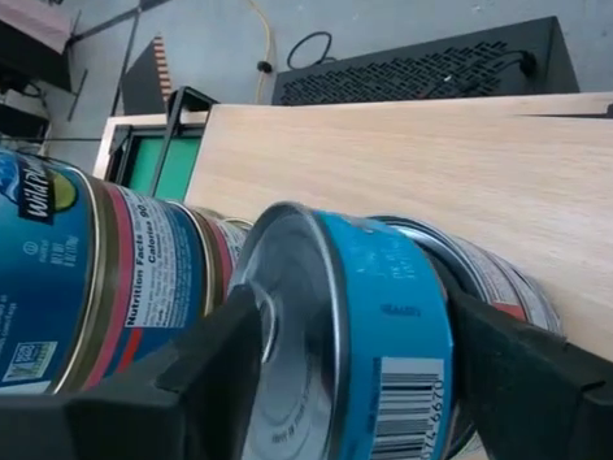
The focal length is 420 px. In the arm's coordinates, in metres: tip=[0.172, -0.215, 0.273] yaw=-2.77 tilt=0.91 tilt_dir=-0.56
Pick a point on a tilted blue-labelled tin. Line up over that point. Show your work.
Tilted blue-labelled tin: at (350, 343)
Going straight down, the gripper lands at: (357, 307)
Gap right in the image ~ 0.012 m
Gap up in the image ~ -0.011 m
Image right, in the arm's axes = (cos(yaw), sin(yaw)) = (cos(-2.77), sin(-2.77)) = (-0.932, -0.363)
Image up, in the arm's axes = (-sin(yaw), cos(yaw)) = (0.363, -0.932)
Move = gap right * image right + gap up * image up = 0.012 * (-0.932, -0.363) + (-0.011) * (0.363, -0.932) = (-0.015, 0.006) m
New position = tip + move = (0.172, -0.215) + (-0.015, 0.006) = (0.157, -0.209) m
Distance to move = sqrt((-0.015)**2 + 0.006**2) = 0.016 m
Already lined up (within 0.02 m)? 0.016 < 0.02, so yes
